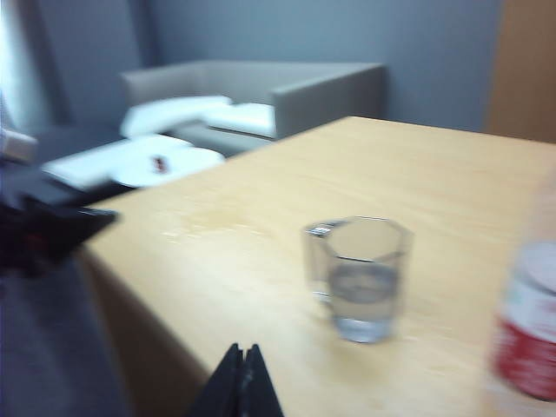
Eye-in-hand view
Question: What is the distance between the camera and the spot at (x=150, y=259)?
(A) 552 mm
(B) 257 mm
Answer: (A) 552 mm

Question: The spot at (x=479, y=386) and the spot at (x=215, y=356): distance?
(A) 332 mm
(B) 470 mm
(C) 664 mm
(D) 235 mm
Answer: (D) 235 mm

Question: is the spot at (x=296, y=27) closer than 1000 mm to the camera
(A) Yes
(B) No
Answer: (B) No

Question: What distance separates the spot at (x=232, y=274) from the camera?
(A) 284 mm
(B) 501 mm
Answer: (B) 501 mm

